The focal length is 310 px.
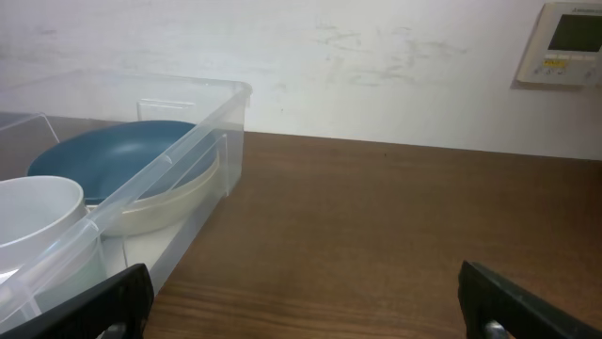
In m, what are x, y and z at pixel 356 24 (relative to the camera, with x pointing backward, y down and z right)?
(-0.518, -0.246, 0.098)

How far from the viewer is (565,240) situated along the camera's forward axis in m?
0.381

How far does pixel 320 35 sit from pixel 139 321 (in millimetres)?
530

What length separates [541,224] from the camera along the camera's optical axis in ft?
1.332

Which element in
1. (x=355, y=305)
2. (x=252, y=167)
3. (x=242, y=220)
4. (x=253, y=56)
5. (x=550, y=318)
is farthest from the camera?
(x=253, y=56)

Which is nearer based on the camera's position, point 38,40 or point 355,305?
point 355,305

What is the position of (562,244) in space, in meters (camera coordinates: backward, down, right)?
(-0.374, 0.094, 0.326)

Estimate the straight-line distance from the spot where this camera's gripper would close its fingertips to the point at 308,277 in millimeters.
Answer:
230

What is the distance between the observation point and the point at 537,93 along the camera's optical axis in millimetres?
541

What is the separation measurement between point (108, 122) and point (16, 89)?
0.393 feet

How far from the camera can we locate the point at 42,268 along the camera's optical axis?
5.49 inches

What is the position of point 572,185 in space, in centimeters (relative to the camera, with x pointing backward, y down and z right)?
(-50.3, 2.9, 45.7)

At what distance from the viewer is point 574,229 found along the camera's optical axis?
15.81 inches

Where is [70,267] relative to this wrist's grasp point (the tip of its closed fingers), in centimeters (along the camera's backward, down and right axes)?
(-6.9, 1.9, -12.4)

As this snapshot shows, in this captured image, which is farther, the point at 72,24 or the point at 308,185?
the point at 72,24

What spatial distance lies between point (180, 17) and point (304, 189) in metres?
0.381

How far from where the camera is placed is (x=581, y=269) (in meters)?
0.338

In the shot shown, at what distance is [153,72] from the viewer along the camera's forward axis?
591 mm

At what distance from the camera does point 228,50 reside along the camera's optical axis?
56.0 cm

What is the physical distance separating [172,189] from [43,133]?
9.37 inches

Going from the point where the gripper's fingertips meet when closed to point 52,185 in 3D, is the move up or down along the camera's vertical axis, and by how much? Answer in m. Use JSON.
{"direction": "up", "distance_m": 0.020}

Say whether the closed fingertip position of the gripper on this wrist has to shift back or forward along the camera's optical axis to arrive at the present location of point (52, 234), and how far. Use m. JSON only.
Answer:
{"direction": "forward", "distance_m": 0.107}

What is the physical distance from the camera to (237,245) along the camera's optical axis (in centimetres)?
34.6

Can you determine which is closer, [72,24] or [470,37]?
[470,37]

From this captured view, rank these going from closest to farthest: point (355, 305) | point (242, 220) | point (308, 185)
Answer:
point (355, 305) → point (242, 220) → point (308, 185)

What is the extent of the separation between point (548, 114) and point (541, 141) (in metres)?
0.056

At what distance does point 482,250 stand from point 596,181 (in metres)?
0.351
